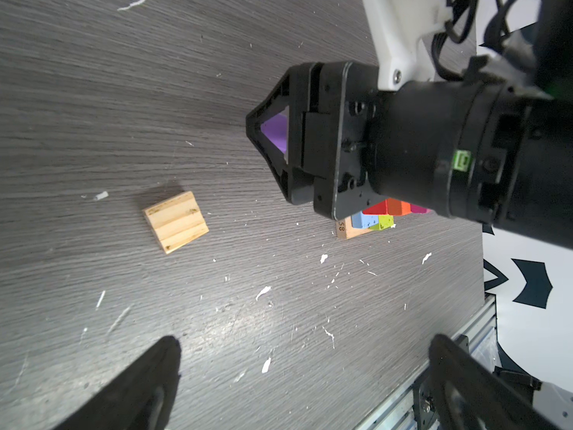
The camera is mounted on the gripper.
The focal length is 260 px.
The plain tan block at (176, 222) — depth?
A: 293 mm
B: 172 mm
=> B
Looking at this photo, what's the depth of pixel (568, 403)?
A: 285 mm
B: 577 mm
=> A
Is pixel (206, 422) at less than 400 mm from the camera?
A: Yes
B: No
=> A
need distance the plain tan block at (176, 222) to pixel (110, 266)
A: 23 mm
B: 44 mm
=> B
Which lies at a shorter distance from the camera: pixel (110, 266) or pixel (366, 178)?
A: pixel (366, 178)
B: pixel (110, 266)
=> A
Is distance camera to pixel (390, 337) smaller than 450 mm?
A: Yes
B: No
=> A
